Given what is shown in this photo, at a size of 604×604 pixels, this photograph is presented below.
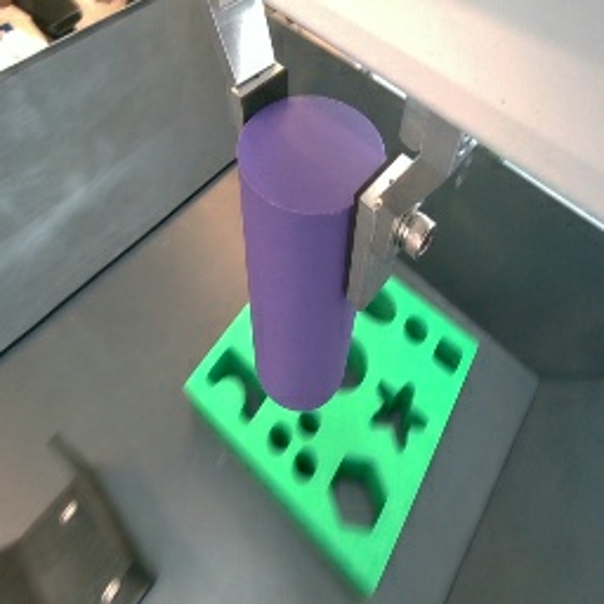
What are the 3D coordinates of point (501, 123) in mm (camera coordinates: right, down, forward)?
(39, -25, 69)

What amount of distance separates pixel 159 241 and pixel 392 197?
48.2 cm

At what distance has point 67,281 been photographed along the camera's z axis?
477 millimetres

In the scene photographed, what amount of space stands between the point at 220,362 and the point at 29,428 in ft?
0.74

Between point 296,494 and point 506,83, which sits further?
point 296,494

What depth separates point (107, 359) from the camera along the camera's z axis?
44.6cm

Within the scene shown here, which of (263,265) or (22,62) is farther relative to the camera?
(22,62)

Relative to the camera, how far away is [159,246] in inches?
20.65

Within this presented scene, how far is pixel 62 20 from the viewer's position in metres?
0.77

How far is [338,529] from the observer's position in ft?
1.06

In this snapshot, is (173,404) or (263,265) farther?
(173,404)

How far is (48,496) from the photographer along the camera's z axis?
37.7 cm

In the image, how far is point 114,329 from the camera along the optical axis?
1.526 feet

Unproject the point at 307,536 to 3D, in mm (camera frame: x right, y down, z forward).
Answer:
(13, 176, 365)

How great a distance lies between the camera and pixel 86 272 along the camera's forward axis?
0.49 meters

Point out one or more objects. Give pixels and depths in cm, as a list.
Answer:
- green board (230, 385): 38.1 cm
- tall purple cylinder (303, 272): 12.6 cm

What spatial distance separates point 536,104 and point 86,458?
1.487ft

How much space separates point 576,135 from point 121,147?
0.56 metres
